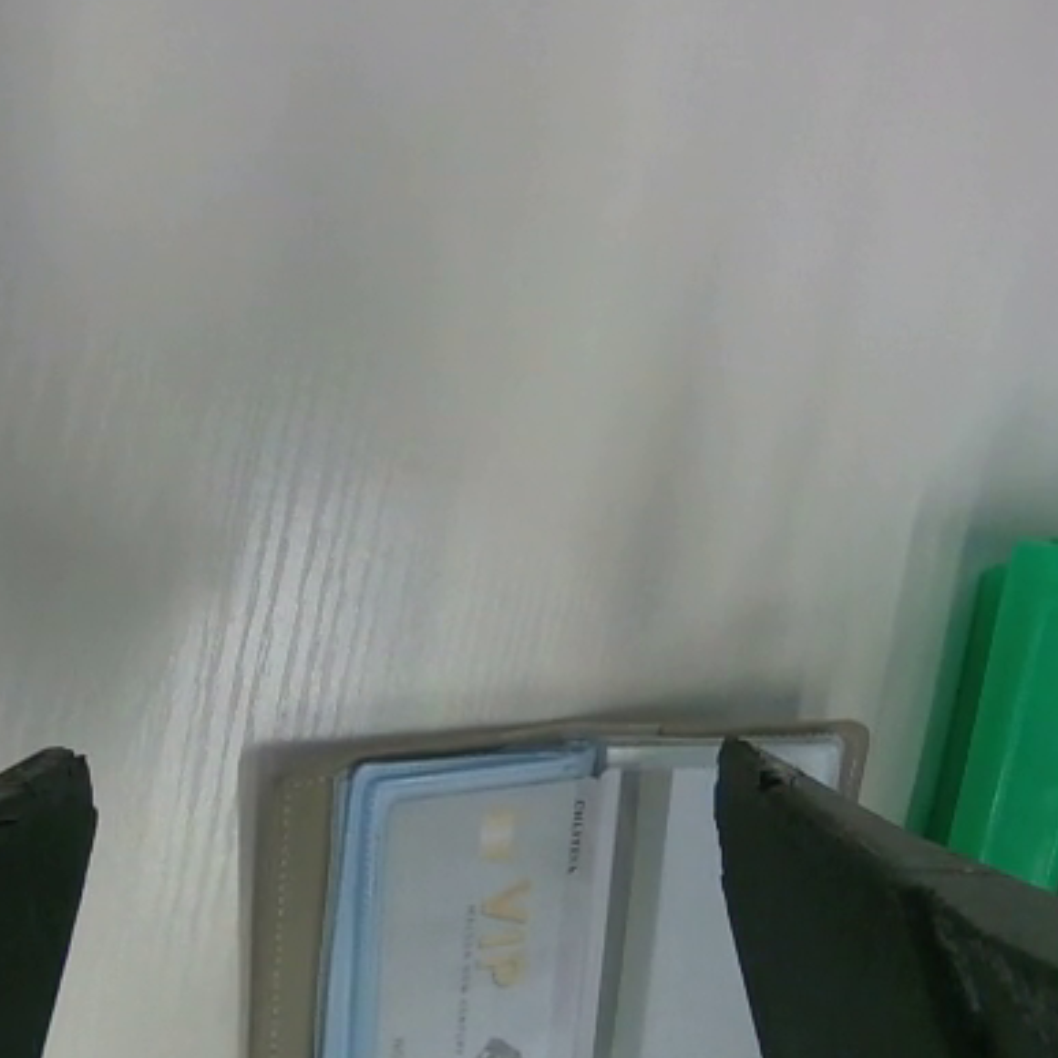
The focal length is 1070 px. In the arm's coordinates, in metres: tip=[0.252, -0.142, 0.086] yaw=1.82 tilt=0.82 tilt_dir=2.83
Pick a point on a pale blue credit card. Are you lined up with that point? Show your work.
Pale blue credit card: pixel (460, 952)
Where the gripper would land if lowered straight down: (216, 665)
Gap right in the image ≈ 0.051 m
Gap up in the image ≈ -0.071 m
Image right, in the arm's axes = (cos(yaw), sin(yaw)) = (cos(1.82), sin(1.82)) = (-0.247, 0.969)
Image up, in the arm's axes = (-sin(yaw), cos(yaw)) = (-0.969, -0.247)
Move = gap right × image right + gap up × image up = 0.051 × (-0.247, 0.969) + (-0.071) × (-0.969, -0.247) = (0.056, 0.067) m
Goal = tip + move = (0.252, -0.142) + (0.056, 0.067) = (0.308, -0.075) m
Length of the move = √(0.056² + 0.067²) = 0.087 m
Lined up (within 0.02 m)? 0.087 ≥ 0.02, so no
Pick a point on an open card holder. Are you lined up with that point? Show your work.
Open card holder: pixel (679, 963)
Where the gripper would land if lowered straight down: (216, 665)
Gap right in the image ≈ 0.113 m
Gap up in the image ≈ -0.088 m
Image right, in the arm's axes = (cos(yaw), sin(yaw)) = (cos(1.82), sin(1.82)) = (-0.247, 0.969)
Image up, in the arm's axes = (-sin(yaw), cos(yaw)) = (-0.969, -0.247)
Move = gap right × image right + gap up × image up = 0.113 × (-0.247, 0.969) + (-0.088) × (-0.969, -0.247) = (0.057, 0.131) m
Goal = tip + move = (0.252, -0.142) + (0.057, 0.131) = (0.309, -0.011) m
Length of the move = √(0.057² + 0.131²) = 0.143 m
Lined up (within 0.02 m)? 0.143 ≥ 0.02, so no
